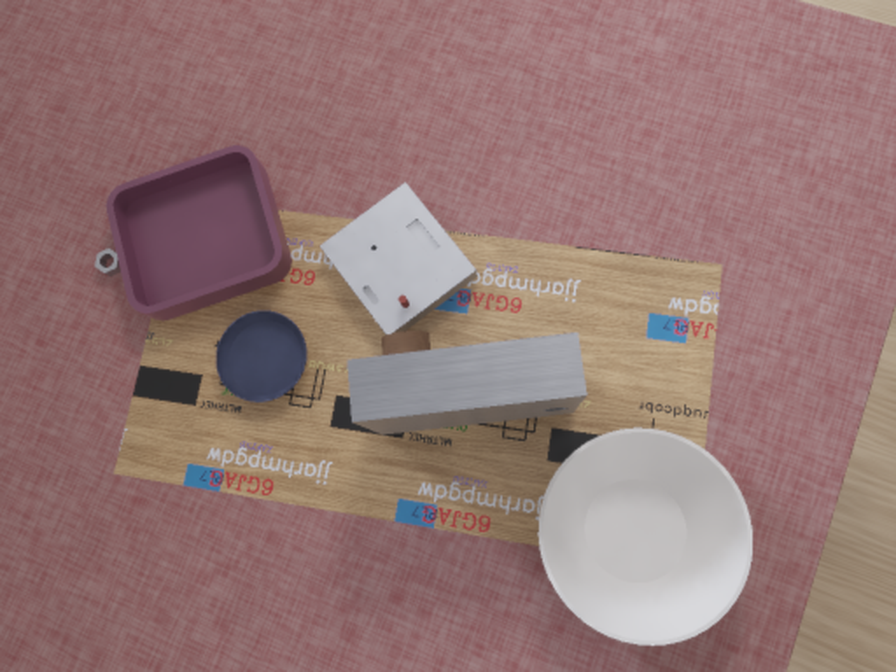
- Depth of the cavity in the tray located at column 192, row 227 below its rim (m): 0.028m
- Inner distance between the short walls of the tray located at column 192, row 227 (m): 0.160m
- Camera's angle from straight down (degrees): 13 degrees
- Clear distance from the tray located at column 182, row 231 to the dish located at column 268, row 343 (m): 0.029m
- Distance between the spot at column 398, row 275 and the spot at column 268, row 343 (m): 0.161m
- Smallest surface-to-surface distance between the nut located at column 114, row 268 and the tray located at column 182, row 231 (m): 0.009m
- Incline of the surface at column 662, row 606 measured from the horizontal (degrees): 49 degrees
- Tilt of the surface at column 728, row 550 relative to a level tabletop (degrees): 50 degrees
